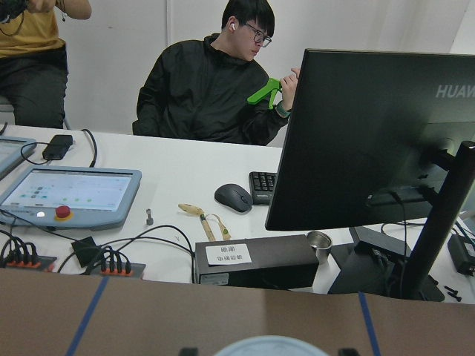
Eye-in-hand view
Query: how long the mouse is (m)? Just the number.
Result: 0.098
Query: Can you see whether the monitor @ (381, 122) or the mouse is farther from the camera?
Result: mouse
